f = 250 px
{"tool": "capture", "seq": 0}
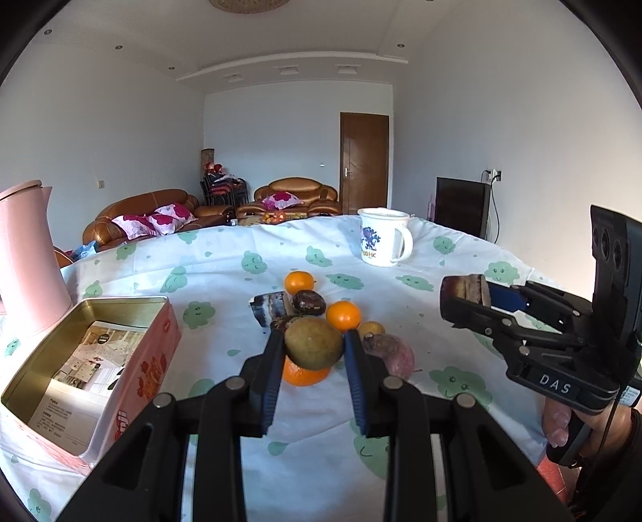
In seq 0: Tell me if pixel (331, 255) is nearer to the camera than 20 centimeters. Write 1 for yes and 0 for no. 0
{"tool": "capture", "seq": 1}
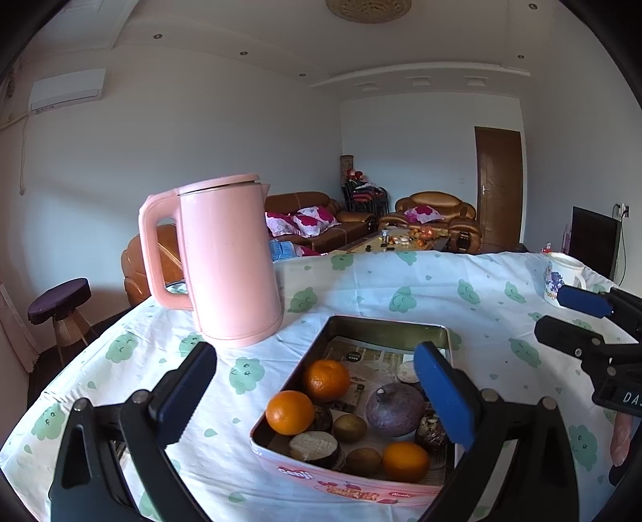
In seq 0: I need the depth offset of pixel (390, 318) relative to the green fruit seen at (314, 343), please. 18 centimeters.
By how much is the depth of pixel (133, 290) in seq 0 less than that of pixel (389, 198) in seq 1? 390 centimeters.
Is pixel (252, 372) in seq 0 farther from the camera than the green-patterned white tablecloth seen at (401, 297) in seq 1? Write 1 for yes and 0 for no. 0
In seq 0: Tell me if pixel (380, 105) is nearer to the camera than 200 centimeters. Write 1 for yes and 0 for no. 0
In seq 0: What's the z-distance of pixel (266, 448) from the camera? 13 centimeters.
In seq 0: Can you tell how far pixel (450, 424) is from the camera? 6 centimeters.
